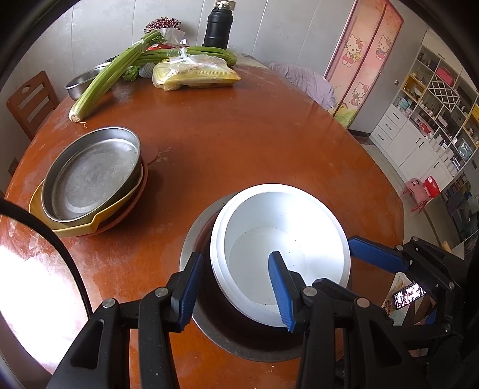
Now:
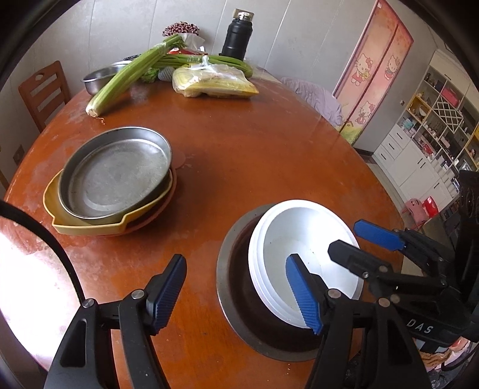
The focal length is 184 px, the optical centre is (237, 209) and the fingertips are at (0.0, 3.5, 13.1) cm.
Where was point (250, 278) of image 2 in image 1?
[213, 272]
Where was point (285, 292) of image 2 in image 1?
[254, 288]
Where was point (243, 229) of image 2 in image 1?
[210, 220]
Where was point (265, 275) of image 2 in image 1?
[226, 269]
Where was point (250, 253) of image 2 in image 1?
[211, 246]
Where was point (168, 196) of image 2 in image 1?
[139, 192]
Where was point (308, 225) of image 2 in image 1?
[285, 210]
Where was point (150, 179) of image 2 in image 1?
[123, 177]
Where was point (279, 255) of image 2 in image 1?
[254, 245]
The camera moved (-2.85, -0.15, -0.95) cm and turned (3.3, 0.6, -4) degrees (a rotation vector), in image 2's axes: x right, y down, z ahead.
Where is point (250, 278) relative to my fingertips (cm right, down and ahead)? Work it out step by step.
Match in image 1: (213, 272)
Lens distortion: small
Without the rotation = (213, 272) rotated by (-3.3, -0.6, 4) degrees = (206, 282)
Disparity in x = 206 − 250 = -44 px
Pixels from centre = 206 − 237 = -31 px
Depth = (focal length × move right − pixels from centre × move ahead) / disparity = (184 × (-2.85) − (-31) × (-0.95)) / (-44) = (-524.4 − 29.45) / (-44) = -553.85 / (-44) = 12.6 cm
Right of the camera ≈ 1.0 cm
Down from the camera ≈ 5.0 cm
From the fingertips = (right, down, depth) − fingertips = (1.0, 5.0, 12.6) − (0.0, 3.5, 13.1) = (1.0, 1.5, -0.5) cm
Would the fingertips close on that exact spot? maybe
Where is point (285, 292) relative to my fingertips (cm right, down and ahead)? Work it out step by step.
Match in image 1: (254, 288)
Lens distortion: too large to triangulate
Depth by eye ≈ 14.7 cm
Right of the camera ≈ 4.2 cm
Down from the camera ≈ 7.3 cm
From the fingertips = (right, down, depth) − fingertips = (4.2, 7.3, 14.7) − (0.0, 3.5, 13.1) = (4.2, 3.8, 1.6) cm
Would the fingertips close on that exact spot? no
